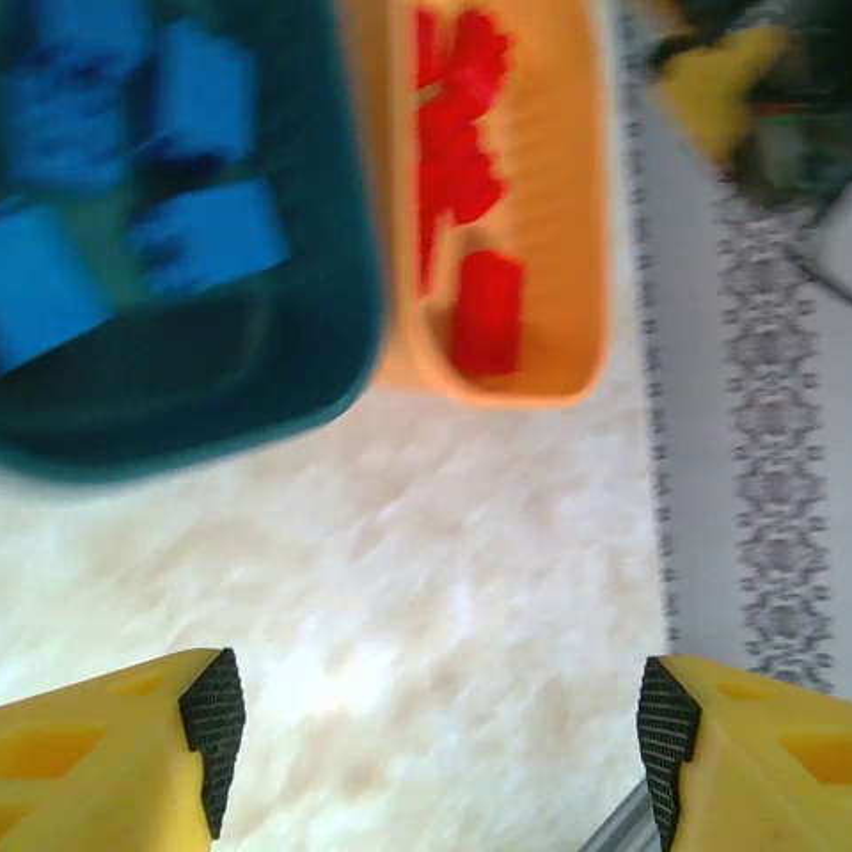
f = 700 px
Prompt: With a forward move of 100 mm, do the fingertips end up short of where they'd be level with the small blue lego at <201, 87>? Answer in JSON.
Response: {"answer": true}

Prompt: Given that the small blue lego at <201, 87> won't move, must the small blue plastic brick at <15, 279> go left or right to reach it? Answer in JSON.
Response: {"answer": "right"}

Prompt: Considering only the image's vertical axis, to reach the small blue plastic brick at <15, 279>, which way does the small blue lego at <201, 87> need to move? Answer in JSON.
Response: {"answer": "down"}

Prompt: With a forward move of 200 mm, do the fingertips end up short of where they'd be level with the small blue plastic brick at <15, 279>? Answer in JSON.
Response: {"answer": false}

